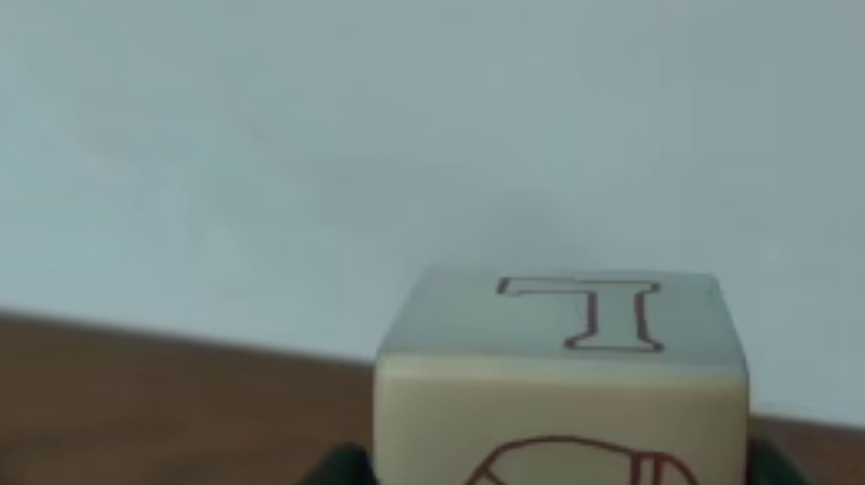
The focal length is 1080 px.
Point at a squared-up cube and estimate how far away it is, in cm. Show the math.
Location: (559, 390)
Edges: (381, 481), (741, 481)
Span in the image = 741 - 381 = 360 px
Actual span: about 2.9 cm
Distance = focal length * actual span / span in the image = 1080 * 2.9 / 360 = 8.7 cm
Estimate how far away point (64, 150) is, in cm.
56.9
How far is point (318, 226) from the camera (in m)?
0.587
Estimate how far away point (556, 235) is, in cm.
58.1
